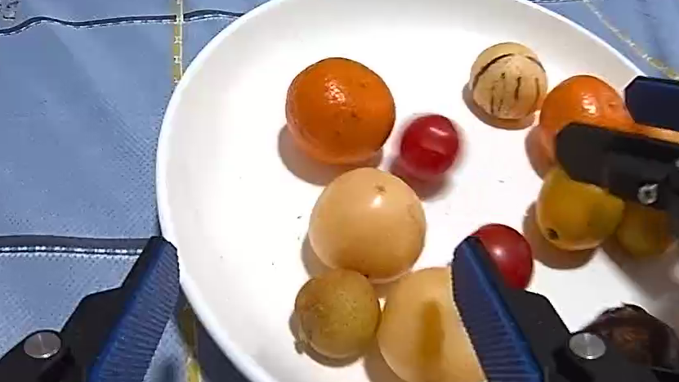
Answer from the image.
[request] In a horizontally flipped print of this photo, which half, right or left, should you tell a friend to check for the small yellow-brown fruit @ [509, 81]?
[reply] Left.
[request] If detections are sorted by top-left-origin y in descending order, which comes first, the red tomato @ [427, 147] or the small yellow-brown fruit @ [509, 81]?
[reply] The red tomato.
[request] After spinning the image a full circle, would the small yellow-brown fruit @ [509, 81] lie right or left of centre?
[reply] Right.
[request] Suppose the white plate @ [232, 207] gets flicked horizontally so it leaves the picture as soon as possible. Does it go right or left?
[reply] Left.
